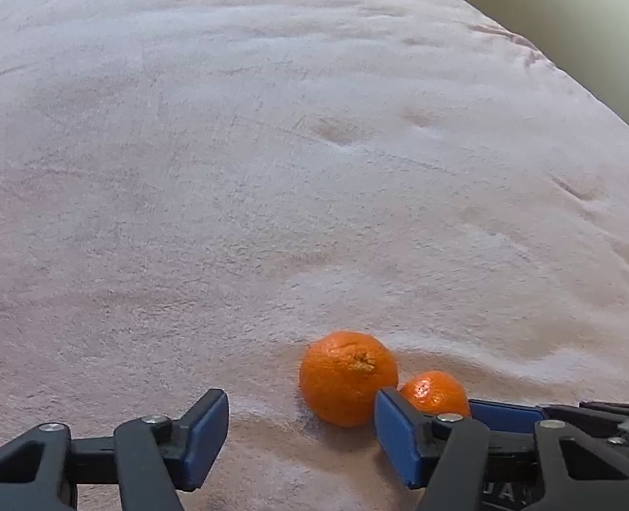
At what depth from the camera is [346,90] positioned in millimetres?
458

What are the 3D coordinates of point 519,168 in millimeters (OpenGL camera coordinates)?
(207, 91, -441)

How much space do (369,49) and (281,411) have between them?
0.48m

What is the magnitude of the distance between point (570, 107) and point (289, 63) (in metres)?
0.46

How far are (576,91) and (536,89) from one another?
0.15 metres

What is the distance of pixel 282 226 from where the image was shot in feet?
1.01

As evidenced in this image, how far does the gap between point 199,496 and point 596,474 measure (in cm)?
17.0

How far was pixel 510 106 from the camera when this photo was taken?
55.3cm

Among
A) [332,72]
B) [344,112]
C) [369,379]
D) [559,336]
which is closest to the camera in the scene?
[369,379]

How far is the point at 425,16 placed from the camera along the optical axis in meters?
0.75

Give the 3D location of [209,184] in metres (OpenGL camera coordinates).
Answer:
(-0.073, 0.050, -0.322)

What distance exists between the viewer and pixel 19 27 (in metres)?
0.45

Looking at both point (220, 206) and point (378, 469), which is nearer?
point (378, 469)

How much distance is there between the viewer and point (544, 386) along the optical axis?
0.868ft

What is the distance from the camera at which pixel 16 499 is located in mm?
59

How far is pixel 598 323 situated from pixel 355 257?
203mm

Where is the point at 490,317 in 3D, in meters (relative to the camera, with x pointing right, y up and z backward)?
(0.116, -0.040, -0.293)

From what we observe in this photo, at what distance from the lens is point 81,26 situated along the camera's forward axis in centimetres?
46.5

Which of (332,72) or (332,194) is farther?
(332,72)

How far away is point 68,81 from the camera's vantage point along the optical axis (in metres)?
0.38

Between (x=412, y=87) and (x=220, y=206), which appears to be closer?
(x=220, y=206)

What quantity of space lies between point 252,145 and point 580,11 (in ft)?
5.29

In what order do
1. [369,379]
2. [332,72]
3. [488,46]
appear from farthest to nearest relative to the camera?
[488,46], [332,72], [369,379]
